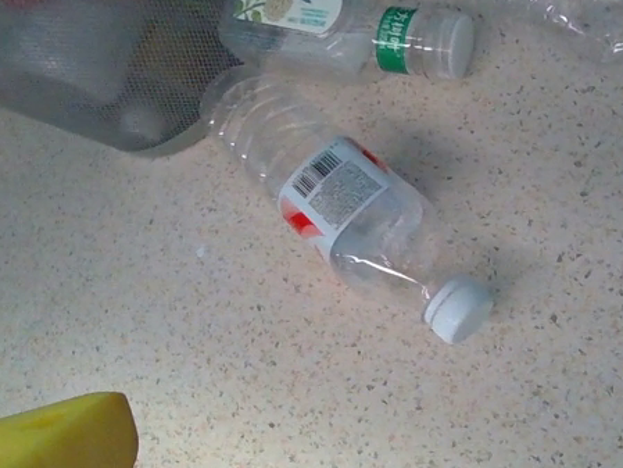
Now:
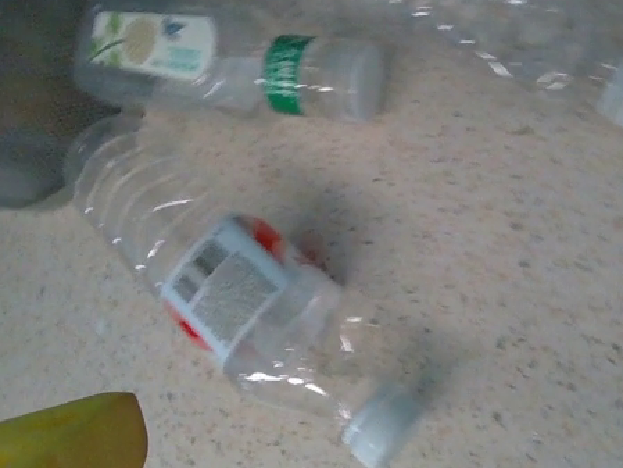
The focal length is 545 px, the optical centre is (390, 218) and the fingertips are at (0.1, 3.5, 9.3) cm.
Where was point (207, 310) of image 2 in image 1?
[321, 202]
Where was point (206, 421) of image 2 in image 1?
[290, 328]
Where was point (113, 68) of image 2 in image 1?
[254, 23]
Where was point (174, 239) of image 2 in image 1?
[295, 151]
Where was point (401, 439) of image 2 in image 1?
[475, 316]
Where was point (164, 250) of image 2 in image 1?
[285, 161]
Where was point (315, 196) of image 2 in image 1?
[404, 142]
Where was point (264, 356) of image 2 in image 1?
[366, 241]
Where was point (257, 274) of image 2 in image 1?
[365, 176]
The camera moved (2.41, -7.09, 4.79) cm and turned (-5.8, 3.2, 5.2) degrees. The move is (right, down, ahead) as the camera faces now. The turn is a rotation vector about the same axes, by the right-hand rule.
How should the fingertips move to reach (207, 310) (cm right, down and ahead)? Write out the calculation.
Match in image 1: (321, 202)
Lens distortion: small
With the camera's turn undone = (321, 202) rotated by (5.8, -3.2, -5.2) degrees = (285, 154)
Shift in y = 154 - 310 = -156 px
Pixels from centre = 154 - 218 = -64 px
Depth = (focal length × move down - pixels from centre × move ahead) / shift = (545 × (-7.09) - (-64) × 4.79) / (-156) = (-3864.05 - (-306.56)) / (-156) = -3557.49 / (-156) = 22.8 cm
Right of the camera = (x - centre x) × depth / focal length = (207 - 390) × 22.8 / 545 = -7.7 cm
Down from the camera = (y - centre y) × depth / focal length = (310 - 218) × 22.8 / 545 = 3.8 cm
From the fingertips = (right, down, depth) - fingertips = (-7.7, 3.8, 22.8) - (0.1, 3.5, 9.3) = (-7.8, 0.3, 13.5) cm
Between the fingers? no
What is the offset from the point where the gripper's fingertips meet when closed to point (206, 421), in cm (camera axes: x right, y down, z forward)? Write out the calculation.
Match in image 1: (290, 328)
Lens distortion: small
With the camera's turn undone = (290, 328) rotated by (5.8, -3.2, -5.2) degrees = (268, 282)
Shift in y = 282 - 421 = -139 px
Pixels from centre = 282 - 218 = 64 px
Depth = (focal length × move down - pixels from centre × move ahead) / shift = (545 × (-7.09) - 64 × 4.79) / (-139) = (-3864.05 - 306.56) / (-139) = -4170.61 / (-139) = 30.0 cm
Right of the camera = (x - centre x) × depth / focal length = (206 - 390) × 30.0 / 545 = -10.1 cm
Down from the camera = (y - centre y) × depth / focal length = (421 - 218) × 30.0 / 545 = 11.2 cm
From the fingertips = (right, down, depth) - fingertips = (-10.1, 11.2, 30.0) - (0.1, 3.5, 9.3) = (-10.2, 7.7, 20.7) cm
Between the fingers? no
